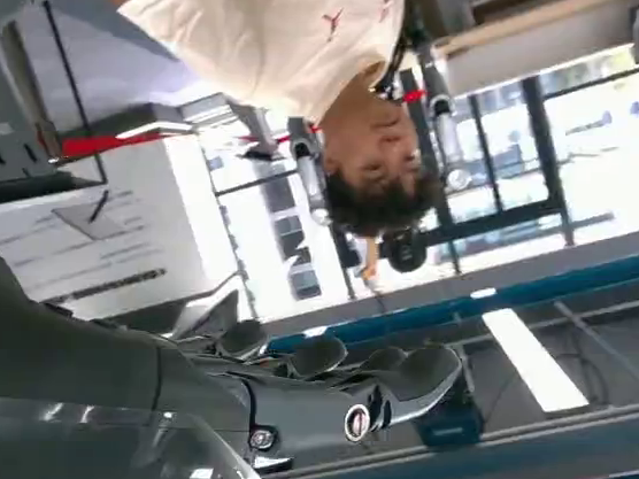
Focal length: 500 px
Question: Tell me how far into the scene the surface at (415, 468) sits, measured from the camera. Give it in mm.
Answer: about 2211 millimeters

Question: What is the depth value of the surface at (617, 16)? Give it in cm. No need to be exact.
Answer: about 261 centimeters

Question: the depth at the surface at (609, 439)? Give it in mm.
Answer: about 2108 millimeters

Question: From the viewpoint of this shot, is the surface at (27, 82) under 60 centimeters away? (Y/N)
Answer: N

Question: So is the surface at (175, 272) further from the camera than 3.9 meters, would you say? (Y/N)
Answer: Y

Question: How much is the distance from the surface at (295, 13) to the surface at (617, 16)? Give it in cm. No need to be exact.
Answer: about 250 centimeters

